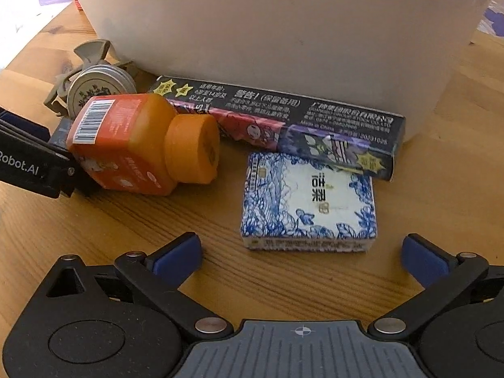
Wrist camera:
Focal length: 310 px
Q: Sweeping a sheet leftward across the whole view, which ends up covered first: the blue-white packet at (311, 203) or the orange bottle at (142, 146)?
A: the blue-white packet
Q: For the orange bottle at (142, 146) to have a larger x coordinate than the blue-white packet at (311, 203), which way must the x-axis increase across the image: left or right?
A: left
